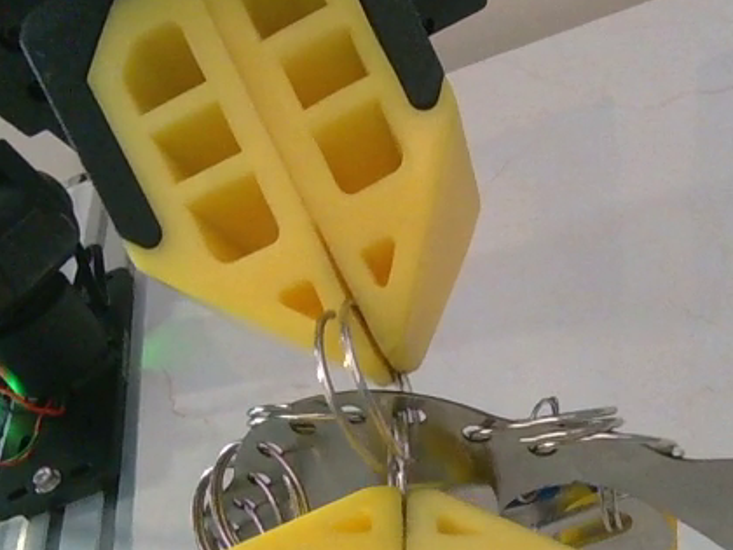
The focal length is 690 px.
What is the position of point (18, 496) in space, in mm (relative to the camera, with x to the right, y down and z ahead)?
(-184, 117, 368)

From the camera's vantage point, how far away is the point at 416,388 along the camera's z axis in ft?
1.169

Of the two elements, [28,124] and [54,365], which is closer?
[28,124]

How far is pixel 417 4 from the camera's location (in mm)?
146

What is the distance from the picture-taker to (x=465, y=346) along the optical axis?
1.211 feet

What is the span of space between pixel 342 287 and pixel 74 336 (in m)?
0.349

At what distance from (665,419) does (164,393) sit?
0.899ft

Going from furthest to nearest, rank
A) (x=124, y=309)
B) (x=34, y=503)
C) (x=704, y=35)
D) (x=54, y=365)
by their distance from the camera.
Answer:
(x=704, y=35) → (x=124, y=309) → (x=54, y=365) → (x=34, y=503)

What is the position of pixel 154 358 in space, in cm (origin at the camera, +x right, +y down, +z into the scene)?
(-13.2, 5.2, 43.5)

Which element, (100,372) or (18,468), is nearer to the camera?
(18,468)

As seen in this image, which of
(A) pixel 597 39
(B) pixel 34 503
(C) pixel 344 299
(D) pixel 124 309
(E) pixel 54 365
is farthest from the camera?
(A) pixel 597 39

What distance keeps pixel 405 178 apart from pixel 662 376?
10.59 inches

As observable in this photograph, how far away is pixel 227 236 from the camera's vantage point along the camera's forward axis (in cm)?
10.1

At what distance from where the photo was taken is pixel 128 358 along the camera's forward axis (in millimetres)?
443

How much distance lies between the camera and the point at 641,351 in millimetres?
332

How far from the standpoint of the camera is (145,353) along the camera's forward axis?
44.3cm

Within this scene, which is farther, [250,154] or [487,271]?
[487,271]

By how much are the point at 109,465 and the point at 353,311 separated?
0.316 meters

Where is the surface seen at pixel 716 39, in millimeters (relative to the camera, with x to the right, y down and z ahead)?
(287, -194, 547)

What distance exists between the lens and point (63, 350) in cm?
39.5

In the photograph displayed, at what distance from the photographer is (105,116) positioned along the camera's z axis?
9.7 centimetres

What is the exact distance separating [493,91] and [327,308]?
0.532 m

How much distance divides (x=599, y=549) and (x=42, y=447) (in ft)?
1.151
